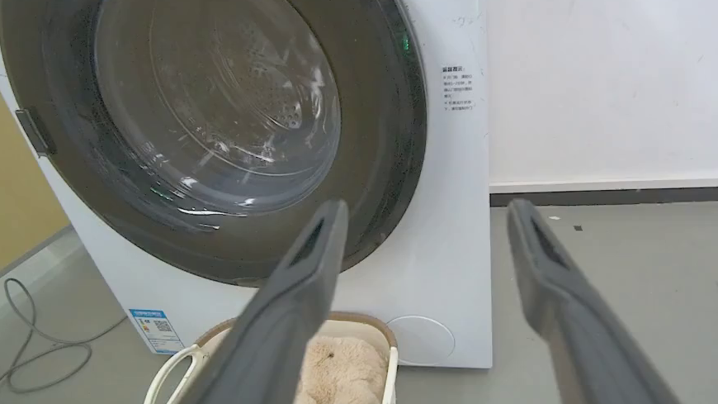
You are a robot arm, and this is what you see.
Where along the depth axis is the spot at 266,373, counting from the camera? Round it. Answer: 3 in.
Could you check which is nearer to the camera, the spot at 479,387 or the white washing machine at pixel 446,243? Answer: The white washing machine at pixel 446,243.
Depth check: is the spot at 303,67 in front of the spot at 140,136 from the camera's point of view? Answer: Yep.
I'm trying to figure out if the spot at 418,320 or the spot at 351,50 is closer to the camera. Which? Answer: The spot at 351,50.
What distance separates the spot at 125,292 from the camera? Round it. Answer: 28 in.
